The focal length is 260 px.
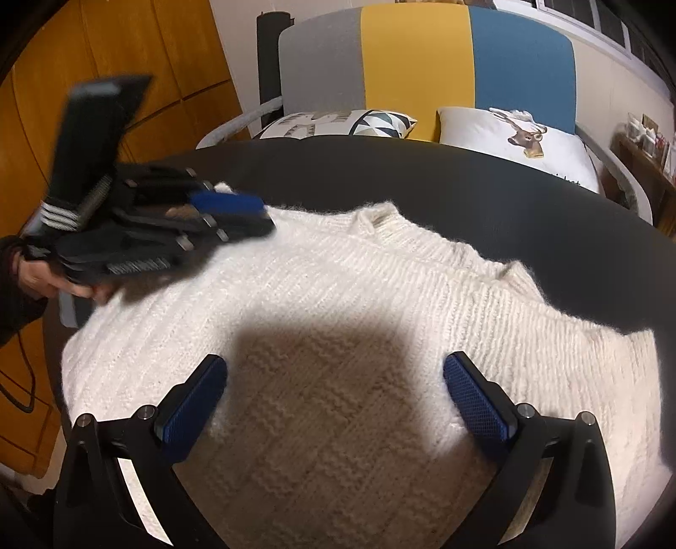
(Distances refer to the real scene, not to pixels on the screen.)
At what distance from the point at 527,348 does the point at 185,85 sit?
1567 millimetres

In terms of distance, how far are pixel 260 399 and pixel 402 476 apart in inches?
2.83

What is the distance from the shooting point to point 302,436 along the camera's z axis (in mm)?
98

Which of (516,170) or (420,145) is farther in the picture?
(420,145)

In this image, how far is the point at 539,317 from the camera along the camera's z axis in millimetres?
113

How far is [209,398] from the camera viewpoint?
8.9 centimetres

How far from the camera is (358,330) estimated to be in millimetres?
129

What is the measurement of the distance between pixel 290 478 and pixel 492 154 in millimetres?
692

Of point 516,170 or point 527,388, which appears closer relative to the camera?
point 527,388

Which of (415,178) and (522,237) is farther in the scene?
(415,178)

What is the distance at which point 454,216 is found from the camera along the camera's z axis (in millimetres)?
205

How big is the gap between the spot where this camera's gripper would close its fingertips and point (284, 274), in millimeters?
58

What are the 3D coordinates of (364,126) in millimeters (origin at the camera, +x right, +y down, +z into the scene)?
(85, -427, 617)

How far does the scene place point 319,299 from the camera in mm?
142

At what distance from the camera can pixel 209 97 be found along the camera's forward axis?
3.455ft

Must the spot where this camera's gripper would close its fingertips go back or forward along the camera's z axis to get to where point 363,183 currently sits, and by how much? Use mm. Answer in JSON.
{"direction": "forward", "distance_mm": 128}

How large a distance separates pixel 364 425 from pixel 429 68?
93.5 cm

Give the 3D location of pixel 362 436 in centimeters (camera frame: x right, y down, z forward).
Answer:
(1.2, 6.5, 9.6)

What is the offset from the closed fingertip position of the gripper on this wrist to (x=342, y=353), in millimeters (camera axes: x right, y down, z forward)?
(3, -3, -8)

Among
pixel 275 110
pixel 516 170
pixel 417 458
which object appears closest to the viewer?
pixel 417 458

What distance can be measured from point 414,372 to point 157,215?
0.156 meters

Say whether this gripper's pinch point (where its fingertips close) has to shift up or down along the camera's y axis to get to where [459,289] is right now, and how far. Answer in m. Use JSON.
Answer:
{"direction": "up", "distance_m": 0.032}

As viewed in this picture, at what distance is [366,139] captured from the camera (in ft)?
1.122

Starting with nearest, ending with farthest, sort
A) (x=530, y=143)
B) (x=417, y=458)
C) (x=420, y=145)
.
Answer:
(x=417, y=458) < (x=420, y=145) < (x=530, y=143)

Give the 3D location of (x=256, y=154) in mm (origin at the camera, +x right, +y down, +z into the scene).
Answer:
(-128, -213, 382)

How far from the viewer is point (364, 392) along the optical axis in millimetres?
108
